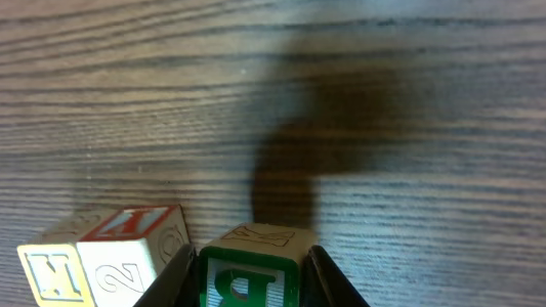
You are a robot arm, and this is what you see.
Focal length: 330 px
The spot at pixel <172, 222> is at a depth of 13.4 cm.
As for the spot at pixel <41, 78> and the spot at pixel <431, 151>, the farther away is the spot at pixel <41, 78>.
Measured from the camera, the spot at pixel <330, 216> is 12.8 cm away.
